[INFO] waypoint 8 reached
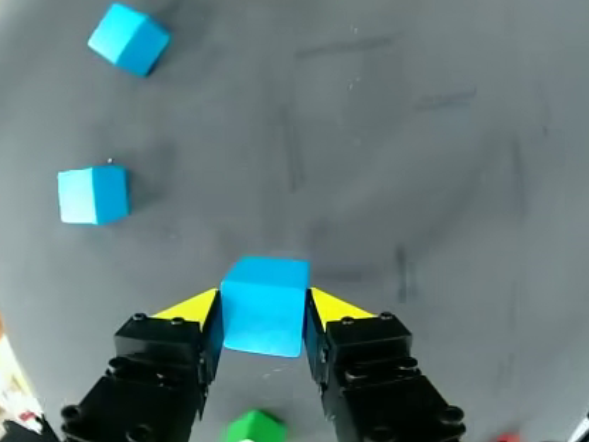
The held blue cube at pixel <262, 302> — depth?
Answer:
around 10.2 cm
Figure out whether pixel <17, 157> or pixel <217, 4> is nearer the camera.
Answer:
pixel <217, 4>
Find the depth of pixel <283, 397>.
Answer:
around 17.1 cm
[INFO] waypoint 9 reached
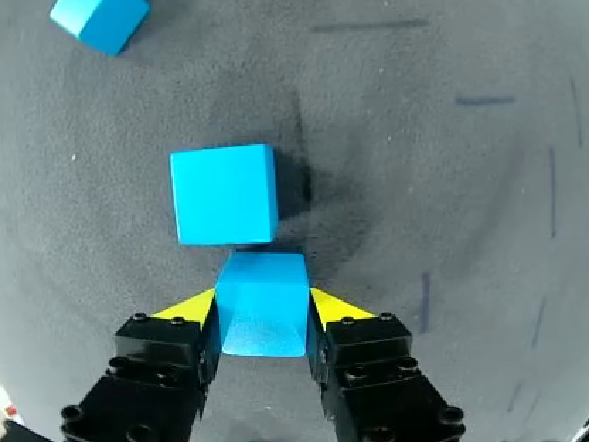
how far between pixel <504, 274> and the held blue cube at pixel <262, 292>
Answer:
around 11.8 cm
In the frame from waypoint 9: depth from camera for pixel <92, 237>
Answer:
around 12.3 cm
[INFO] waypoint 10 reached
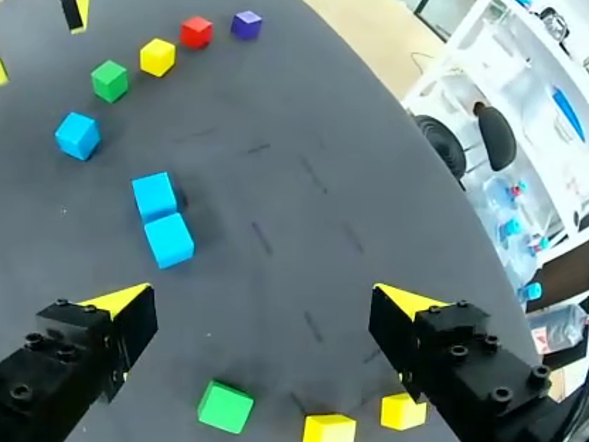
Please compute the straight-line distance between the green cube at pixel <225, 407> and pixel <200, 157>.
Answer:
around 21.8 cm
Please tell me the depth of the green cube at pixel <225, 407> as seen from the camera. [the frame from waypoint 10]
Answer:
around 17.2 cm
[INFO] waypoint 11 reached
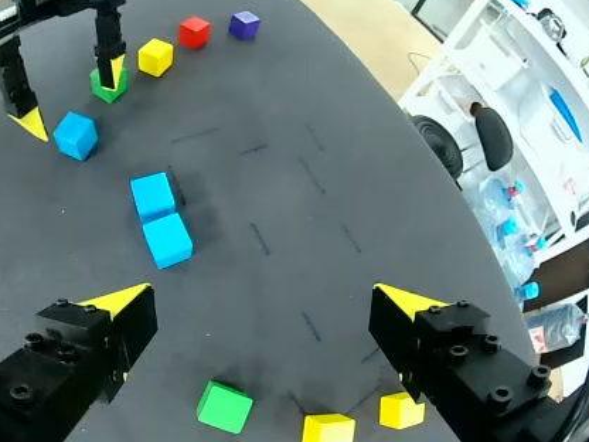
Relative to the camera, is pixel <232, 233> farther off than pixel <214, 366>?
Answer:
yes
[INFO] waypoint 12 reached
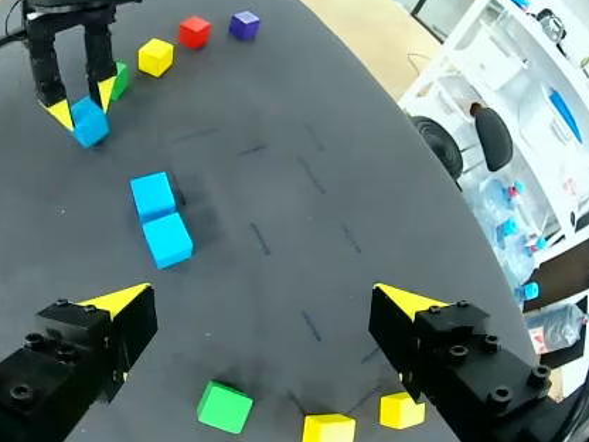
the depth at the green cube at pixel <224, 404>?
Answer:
around 17.3 cm
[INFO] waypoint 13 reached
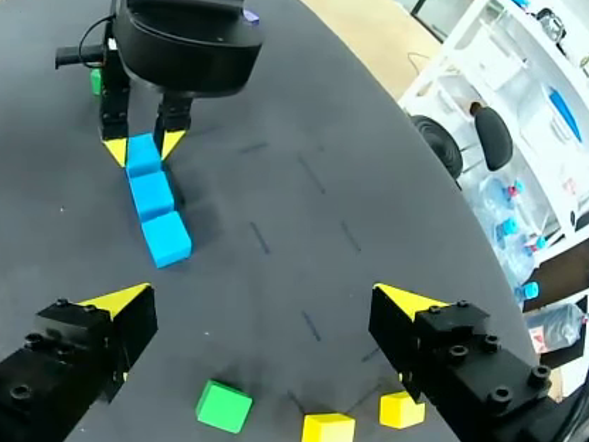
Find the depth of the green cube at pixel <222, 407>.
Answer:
around 17.1 cm
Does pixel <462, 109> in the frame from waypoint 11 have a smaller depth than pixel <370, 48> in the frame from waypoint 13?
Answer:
yes
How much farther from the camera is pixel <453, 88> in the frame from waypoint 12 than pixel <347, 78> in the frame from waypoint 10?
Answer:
87.2 cm
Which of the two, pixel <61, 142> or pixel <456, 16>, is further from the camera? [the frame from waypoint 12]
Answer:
pixel <456, 16>
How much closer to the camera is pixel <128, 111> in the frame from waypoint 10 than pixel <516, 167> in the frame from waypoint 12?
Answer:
87.2 cm
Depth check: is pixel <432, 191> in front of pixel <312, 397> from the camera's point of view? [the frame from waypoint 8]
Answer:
yes
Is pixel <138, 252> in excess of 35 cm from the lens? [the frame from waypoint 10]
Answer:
no
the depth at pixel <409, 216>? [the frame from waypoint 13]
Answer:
around 33.5 cm
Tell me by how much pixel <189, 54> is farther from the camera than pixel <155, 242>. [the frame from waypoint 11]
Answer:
around 11.9 cm
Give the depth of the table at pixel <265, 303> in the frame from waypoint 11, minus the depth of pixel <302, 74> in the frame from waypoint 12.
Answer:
-12.8 cm
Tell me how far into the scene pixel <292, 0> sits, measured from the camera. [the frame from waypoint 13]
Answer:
around 45.9 cm
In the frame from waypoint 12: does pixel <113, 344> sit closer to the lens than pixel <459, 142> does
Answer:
yes
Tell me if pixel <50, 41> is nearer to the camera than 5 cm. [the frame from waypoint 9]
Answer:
no
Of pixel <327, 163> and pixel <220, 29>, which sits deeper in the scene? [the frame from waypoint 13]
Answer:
pixel <327, 163>
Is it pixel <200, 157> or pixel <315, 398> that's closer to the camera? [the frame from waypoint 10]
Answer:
pixel <315, 398>
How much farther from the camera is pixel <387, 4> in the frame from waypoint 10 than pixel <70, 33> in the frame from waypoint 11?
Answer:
216.2 cm
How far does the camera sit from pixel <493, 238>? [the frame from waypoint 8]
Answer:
around 14.5 cm
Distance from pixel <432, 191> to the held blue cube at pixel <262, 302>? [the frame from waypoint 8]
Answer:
around 10.2 cm
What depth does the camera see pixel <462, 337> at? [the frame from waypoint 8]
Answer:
around 15.7 cm
